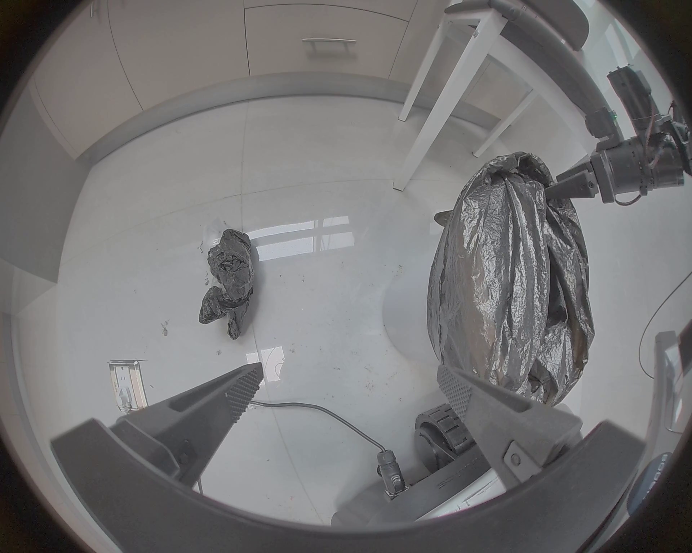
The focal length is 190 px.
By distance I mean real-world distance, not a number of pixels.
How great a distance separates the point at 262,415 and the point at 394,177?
59.9cm

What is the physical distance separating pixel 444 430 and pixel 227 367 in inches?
14.55

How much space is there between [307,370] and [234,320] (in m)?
0.15

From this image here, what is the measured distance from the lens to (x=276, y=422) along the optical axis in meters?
0.26

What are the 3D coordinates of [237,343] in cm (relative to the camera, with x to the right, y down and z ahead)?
(-19.1, 11.6, 28.6)

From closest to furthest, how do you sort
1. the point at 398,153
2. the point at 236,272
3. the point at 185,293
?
the point at 236,272
the point at 185,293
the point at 398,153

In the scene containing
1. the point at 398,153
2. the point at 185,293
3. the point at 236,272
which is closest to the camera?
the point at 236,272

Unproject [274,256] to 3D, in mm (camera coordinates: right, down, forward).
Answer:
(-137, -38, 336)

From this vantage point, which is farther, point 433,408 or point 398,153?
point 398,153

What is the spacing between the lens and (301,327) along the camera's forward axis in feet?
1.03

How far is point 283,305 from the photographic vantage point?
1.043 ft

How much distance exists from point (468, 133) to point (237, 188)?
3.189 ft

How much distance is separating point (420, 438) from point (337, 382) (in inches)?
7.46

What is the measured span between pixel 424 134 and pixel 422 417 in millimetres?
523

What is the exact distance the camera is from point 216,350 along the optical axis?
0.28 m

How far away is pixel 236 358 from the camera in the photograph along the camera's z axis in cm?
27.9

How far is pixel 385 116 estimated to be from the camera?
0.52 meters

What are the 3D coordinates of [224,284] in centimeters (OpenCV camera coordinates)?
(-17.6, 1.1, 23.8)

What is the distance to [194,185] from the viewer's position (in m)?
0.34

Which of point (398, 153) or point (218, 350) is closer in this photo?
point (218, 350)

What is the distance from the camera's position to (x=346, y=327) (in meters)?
0.33

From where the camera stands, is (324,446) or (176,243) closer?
(324,446)

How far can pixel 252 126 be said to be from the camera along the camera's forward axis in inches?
16.29
